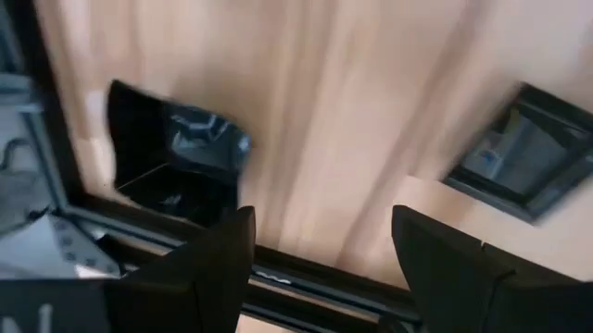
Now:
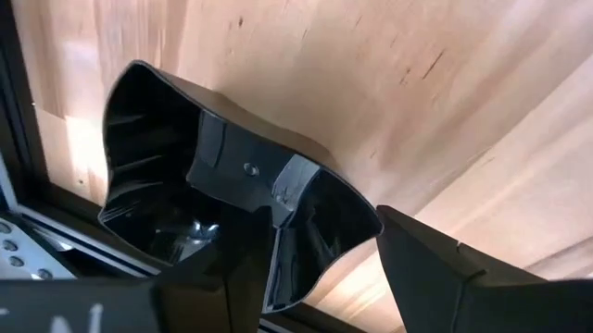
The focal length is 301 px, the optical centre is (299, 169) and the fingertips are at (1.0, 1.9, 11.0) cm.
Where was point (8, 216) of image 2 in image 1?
[63, 217]
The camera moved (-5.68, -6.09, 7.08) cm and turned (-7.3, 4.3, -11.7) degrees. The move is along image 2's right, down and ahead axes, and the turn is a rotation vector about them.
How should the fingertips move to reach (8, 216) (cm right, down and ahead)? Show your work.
Match in image 1: (63, 217)
Lens distortion: small
Corrected for the turn = (63, 217) rotated by (7.3, -4.3, 11.7) degrees = (24, 126)
Shift in y = 126 - 216 = -90 px
Pixels from centre = 126 - 169 = -43 px
Depth = (focal length × move down - pixels from centre × move ahead) / shift = (301 × (-6.09) - (-43) × 7.08) / (-90) = (-1833.09 - (-304.44)) / (-90) = -1528.65 / (-90) = 17.0 cm
Right of the camera ≈ -16.6 cm
Down from the camera ≈ 2.7 cm
From the fingertips = (right, down, depth) - fingertips = (-16.6, 2.7, 17.0) - (1.0, 1.9, 11.0) = (-17.6, 0.8, 6.0) cm
Would closing now pinch that exact spot? no
